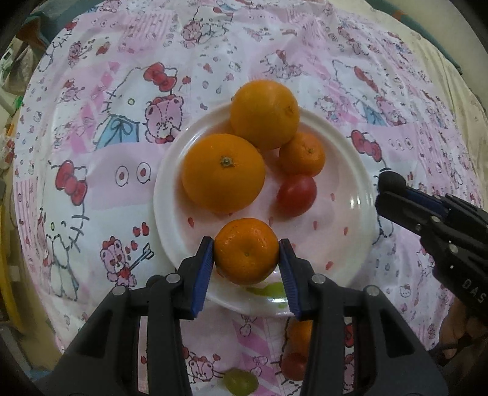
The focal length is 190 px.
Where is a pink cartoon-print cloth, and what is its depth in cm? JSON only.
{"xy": [100, 171], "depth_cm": 13.8}
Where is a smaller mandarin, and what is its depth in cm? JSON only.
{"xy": [302, 154], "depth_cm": 15.5}
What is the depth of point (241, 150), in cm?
12.7
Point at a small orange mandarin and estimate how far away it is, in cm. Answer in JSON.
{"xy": [246, 250], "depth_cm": 10.4}
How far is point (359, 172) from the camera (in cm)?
16.6
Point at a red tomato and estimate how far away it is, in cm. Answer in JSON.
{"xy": [296, 192], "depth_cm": 14.9}
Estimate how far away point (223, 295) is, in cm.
11.8
